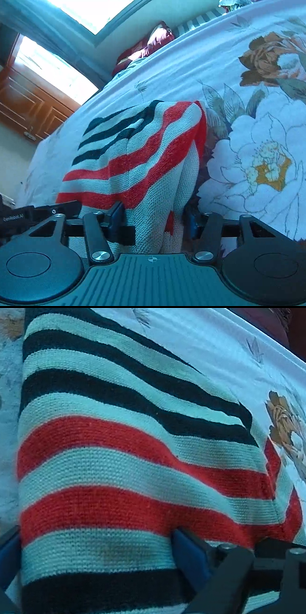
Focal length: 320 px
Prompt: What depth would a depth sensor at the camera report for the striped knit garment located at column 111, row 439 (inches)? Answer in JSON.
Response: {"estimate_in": 5.2}

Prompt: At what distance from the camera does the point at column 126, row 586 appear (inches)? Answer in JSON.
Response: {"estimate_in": 4.3}

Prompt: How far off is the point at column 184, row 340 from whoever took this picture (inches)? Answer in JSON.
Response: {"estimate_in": 13.1}

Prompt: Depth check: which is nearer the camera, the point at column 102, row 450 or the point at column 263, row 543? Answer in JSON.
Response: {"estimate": "point at column 102, row 450"}

